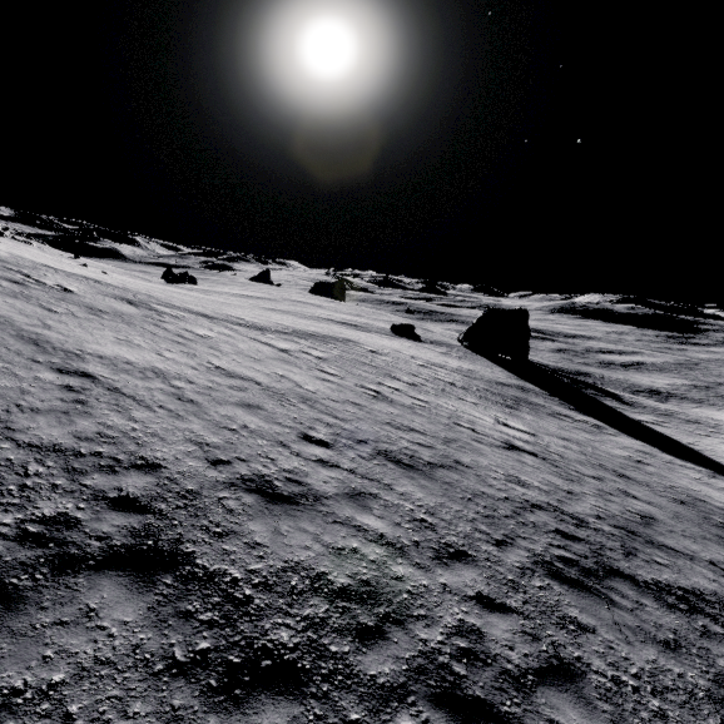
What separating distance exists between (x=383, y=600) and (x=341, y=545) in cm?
113

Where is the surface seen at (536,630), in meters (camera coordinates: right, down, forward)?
(2.70, 4.16, 6.36)

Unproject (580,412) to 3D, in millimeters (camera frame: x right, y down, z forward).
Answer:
(15216, 3567, 28491)

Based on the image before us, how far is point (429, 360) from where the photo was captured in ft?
101

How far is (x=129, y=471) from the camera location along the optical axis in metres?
6.76

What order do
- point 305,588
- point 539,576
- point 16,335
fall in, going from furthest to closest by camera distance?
point 16,335 > point 539,576 > point 305,588

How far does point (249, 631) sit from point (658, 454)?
25.3m

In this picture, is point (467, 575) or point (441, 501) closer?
point (467, 575)

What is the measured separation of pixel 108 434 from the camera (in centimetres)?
755

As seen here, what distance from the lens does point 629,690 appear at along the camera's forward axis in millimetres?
5883

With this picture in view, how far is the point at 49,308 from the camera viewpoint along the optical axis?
13.0 meters

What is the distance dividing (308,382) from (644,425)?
27.2 meters

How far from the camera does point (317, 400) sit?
1307 centimetres

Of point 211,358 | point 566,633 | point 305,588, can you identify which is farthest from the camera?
point 211,358

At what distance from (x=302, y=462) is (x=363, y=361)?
42.7ft

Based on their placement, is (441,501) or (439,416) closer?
(441,501)

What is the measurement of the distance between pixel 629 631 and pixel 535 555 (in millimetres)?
1786

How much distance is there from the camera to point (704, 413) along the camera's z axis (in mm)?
72970

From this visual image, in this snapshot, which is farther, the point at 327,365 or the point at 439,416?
the point at 327,365

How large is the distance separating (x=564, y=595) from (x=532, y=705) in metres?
2.79

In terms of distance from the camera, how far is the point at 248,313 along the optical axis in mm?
29242

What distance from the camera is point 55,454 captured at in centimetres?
657

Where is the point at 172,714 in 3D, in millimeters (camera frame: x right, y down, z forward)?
(-1803, 3348, 3809)
